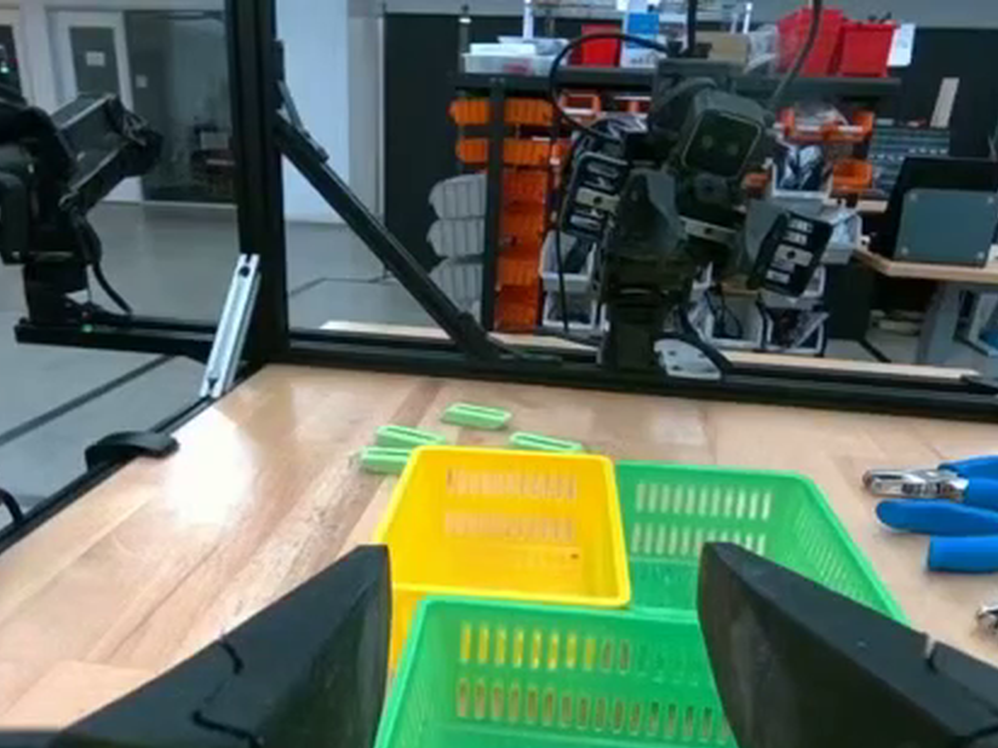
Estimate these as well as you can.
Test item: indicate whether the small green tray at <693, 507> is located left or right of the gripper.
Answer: right
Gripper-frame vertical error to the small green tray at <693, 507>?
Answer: down: 135 millimetres
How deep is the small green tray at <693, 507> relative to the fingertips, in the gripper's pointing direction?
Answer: 310 millimetres
